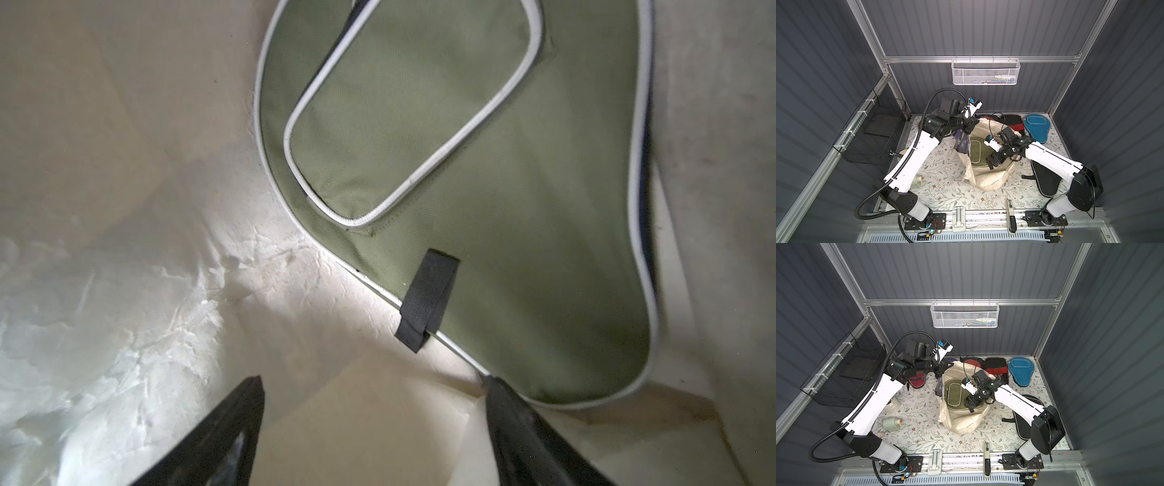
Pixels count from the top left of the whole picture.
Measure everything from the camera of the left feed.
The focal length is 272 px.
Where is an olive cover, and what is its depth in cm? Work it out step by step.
Location: (503, 210)
Endpoints: (284, 205), (648, 205)
Size in the image = 648 - 284 = 364 px
Real size ≈ 23.5 cm
Distance = focal length * real size / size in the image = 272 * 23.5 / 364 = 17.6 cm
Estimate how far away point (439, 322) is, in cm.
18.6
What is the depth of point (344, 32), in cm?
17.7
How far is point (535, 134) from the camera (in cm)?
14.8
